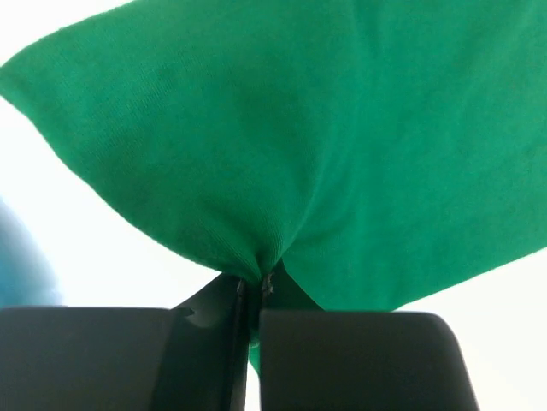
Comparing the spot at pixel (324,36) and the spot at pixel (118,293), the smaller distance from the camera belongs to the spot at pixel (324,36).
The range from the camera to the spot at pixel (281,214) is 12.8 centimeters.
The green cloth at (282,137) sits 13.2 centimeters from the camera.
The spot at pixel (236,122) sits 12.7 centimeters from the camera.
